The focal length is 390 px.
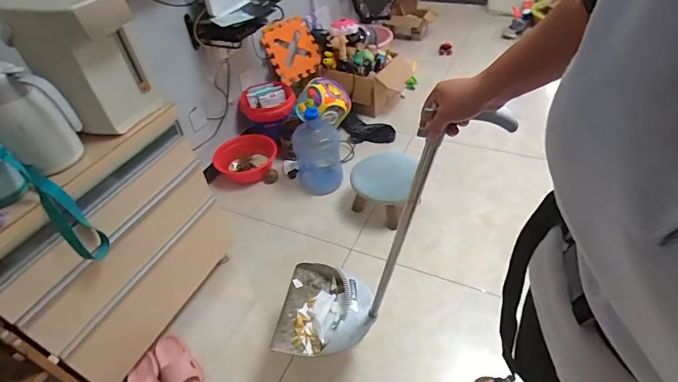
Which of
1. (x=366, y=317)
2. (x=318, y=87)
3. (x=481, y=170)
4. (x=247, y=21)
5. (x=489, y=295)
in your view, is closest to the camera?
(x=366, y=317)

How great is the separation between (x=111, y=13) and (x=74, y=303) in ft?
2.582

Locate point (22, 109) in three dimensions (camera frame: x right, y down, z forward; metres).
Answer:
(-0.651, -0.168, 0.804)

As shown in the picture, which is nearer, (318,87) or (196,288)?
(196,288)

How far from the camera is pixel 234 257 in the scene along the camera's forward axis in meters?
1.601

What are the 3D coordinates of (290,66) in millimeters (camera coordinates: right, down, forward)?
(-285, -725, 2287)

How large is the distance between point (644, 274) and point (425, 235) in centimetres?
144.7

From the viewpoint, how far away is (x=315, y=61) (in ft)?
7.748

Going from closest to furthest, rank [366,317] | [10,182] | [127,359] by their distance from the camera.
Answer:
[10,182] → [366,317] → [127,359]

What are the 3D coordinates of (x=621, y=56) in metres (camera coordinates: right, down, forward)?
(0.128, -0.061, 0.177)

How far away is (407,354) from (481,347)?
0.792 ft

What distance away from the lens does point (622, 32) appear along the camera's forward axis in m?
0.180

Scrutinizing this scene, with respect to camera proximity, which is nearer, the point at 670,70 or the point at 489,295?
the point at 670,70

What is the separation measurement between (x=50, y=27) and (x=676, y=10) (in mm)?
1043

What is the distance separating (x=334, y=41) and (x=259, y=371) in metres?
1.821

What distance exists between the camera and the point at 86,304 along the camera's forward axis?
113.1 cm

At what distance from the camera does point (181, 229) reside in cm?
131.6

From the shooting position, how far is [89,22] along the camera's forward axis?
0.840 meters

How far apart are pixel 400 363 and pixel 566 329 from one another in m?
1.072

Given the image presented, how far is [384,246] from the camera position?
152.0cm

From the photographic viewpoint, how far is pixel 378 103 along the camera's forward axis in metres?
2.391

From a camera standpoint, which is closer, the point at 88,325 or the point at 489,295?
the point at 88,325

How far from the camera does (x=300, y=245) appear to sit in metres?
1.658
